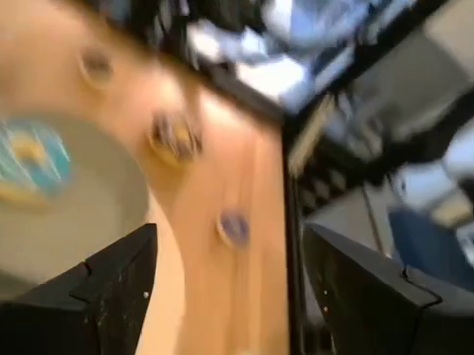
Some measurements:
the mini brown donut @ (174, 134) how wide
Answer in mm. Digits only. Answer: 85
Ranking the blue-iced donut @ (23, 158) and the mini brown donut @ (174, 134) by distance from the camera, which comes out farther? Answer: mini brown donut
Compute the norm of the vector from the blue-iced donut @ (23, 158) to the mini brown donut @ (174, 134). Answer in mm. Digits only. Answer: 218
